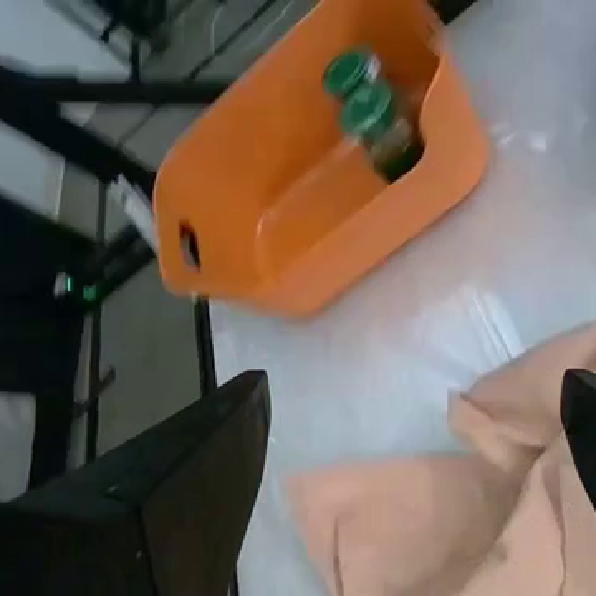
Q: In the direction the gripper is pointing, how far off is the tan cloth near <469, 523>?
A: Approx. 16.8cm.
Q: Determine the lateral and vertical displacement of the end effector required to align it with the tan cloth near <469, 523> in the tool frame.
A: It's 5.0cm right and 19.1cm down in the gripper's frame.
